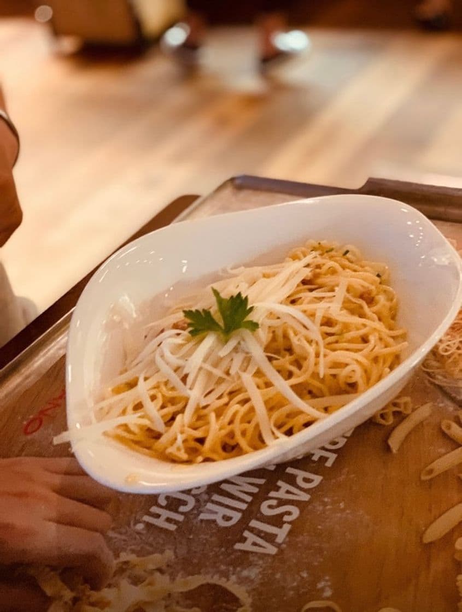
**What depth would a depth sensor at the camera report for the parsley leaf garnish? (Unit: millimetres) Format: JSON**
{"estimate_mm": 634}

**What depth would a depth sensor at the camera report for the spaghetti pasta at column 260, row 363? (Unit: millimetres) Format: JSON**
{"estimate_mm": 623}

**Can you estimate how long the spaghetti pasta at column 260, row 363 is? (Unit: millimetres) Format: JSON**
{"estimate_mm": 218}

